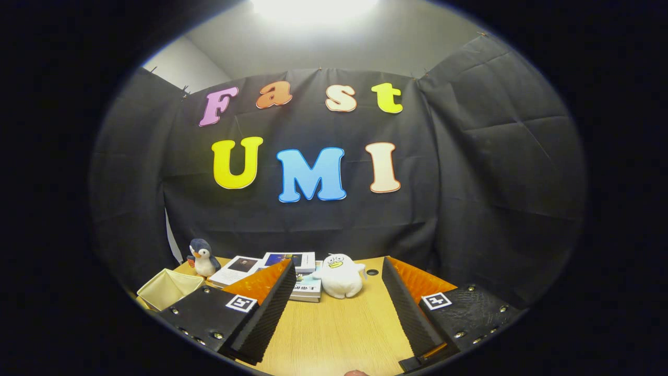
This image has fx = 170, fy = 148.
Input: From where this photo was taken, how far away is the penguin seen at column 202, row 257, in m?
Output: 0.508 m
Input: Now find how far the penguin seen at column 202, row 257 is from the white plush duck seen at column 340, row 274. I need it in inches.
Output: 23.1 in
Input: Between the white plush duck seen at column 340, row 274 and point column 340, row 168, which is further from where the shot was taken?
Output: point column 340, row 168
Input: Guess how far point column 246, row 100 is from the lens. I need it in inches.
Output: 32.4 in
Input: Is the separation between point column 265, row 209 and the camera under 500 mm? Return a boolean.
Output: false
